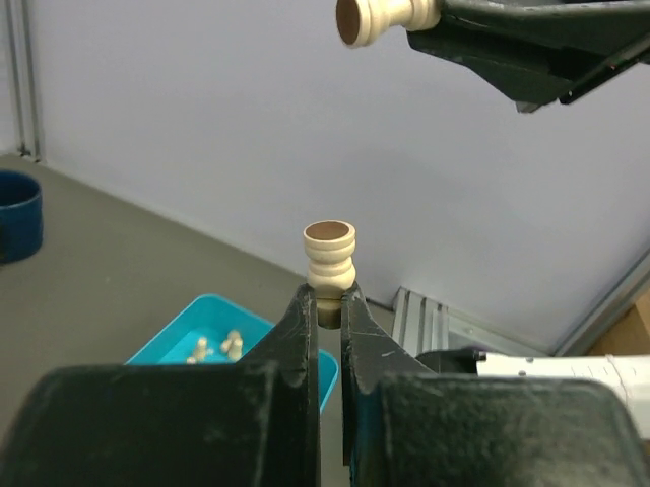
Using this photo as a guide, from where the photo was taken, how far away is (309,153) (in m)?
0.611

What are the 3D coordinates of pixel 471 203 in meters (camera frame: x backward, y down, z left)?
(-0.592, -0.061, -0.212)

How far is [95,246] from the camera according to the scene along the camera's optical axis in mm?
556

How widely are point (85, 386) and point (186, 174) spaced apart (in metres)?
0.694

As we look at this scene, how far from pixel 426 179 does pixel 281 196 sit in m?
0.232

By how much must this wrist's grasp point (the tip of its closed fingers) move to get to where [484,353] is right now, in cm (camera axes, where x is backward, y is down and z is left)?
(-21.6, 8.2, -14.2)

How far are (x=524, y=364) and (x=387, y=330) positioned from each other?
0.904 ft

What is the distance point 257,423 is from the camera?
0.033 metres

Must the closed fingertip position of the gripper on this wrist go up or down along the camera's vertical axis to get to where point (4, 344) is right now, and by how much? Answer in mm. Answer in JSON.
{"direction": "down", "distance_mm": 83}

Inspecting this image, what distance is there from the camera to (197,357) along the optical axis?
17.35 inches

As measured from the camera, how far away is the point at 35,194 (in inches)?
19.72

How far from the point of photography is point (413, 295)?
0.688 metres

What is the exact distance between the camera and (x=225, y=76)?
58.3 cm

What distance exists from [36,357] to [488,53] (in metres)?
0.478

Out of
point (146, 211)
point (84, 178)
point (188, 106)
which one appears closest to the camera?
point (188, 106)

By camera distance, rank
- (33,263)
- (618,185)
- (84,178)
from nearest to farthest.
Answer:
(33,263) → (618,185) → (84,178)

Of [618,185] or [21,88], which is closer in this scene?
[618,185]

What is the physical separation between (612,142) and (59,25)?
0.816 metres

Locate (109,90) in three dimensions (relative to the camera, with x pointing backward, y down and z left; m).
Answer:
(-0.637, -0.249, 0.359)

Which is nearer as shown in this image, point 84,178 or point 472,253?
point 472,253

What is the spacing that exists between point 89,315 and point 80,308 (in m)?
0.015

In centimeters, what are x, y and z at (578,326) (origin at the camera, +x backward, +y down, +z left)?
(-64.3, 13.4, -40.6)

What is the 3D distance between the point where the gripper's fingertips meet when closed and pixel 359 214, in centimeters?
50.0

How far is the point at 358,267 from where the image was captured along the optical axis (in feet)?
2.271

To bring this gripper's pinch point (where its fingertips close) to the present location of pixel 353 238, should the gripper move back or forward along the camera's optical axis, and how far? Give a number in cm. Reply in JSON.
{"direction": "back", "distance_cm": 1.8}

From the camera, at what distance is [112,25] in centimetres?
58.6

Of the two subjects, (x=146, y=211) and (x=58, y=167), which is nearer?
(x=146, y=211)
